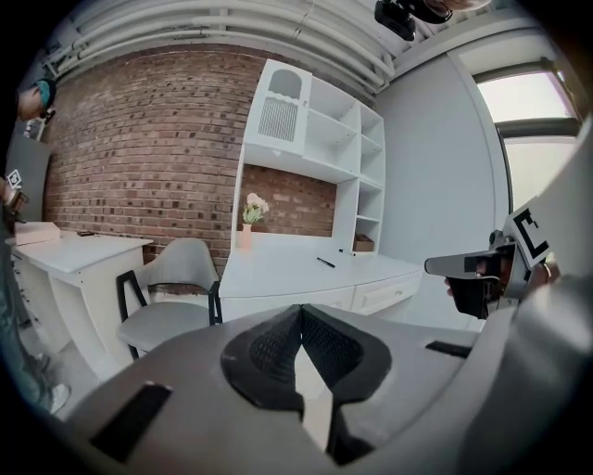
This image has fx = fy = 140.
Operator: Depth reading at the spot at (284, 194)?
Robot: 976 mm
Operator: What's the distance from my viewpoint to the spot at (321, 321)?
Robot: 81 mm
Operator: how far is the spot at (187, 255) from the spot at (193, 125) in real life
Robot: 866 mm
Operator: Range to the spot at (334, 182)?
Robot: 1017 mm
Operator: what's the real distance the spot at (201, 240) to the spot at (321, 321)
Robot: 889 mm
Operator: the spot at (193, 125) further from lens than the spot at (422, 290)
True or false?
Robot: false
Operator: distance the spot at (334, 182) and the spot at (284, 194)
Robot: 397 mm
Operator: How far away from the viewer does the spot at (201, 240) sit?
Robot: 745 mm
